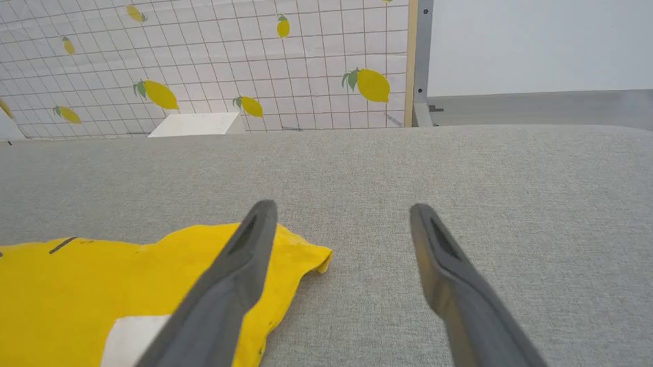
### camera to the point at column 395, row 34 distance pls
745 mm

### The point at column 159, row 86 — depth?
912 mm

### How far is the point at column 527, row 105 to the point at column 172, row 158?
998 mm

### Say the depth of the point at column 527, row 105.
983 mm

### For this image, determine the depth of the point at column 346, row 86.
841 mm

